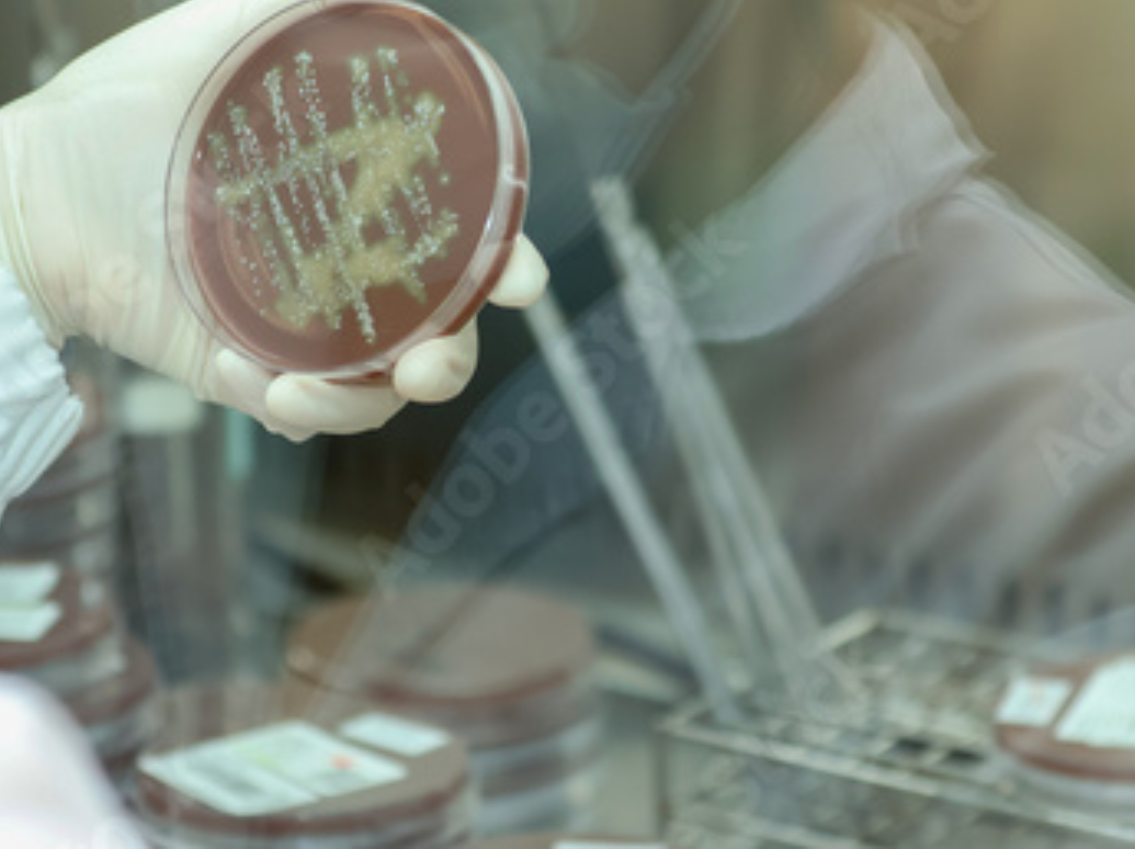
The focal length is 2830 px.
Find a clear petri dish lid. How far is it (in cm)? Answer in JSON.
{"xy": [347, 185], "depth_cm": 64.1}
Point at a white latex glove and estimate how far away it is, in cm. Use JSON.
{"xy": [113, 202], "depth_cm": 67.6}
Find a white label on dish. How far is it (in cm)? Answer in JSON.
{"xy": [271, 771], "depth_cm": 82.2}
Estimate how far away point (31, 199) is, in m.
0.678
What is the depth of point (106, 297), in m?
0.678
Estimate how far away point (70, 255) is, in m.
0.676
